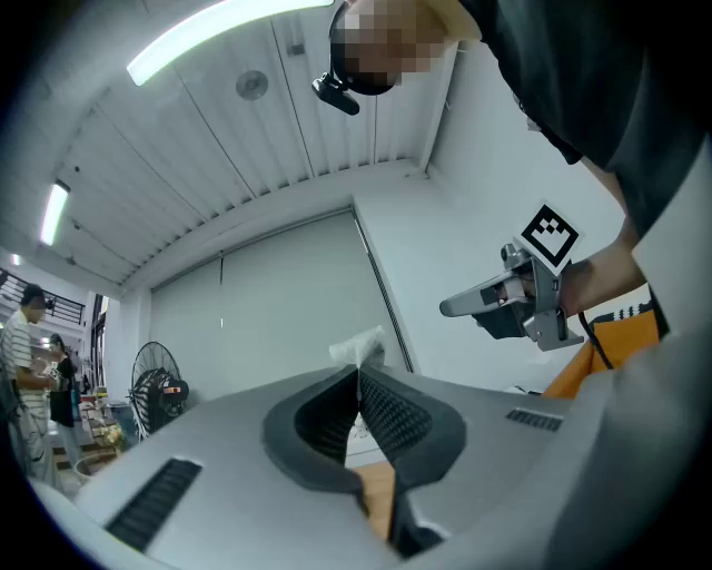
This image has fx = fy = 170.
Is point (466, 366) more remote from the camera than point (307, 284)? no
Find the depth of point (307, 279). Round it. 1.19 m
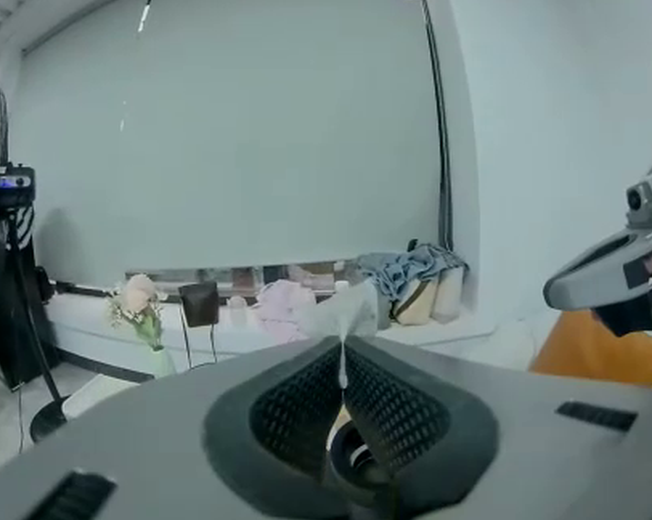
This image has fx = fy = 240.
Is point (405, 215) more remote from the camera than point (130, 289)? yes
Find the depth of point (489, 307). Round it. 0.92 m
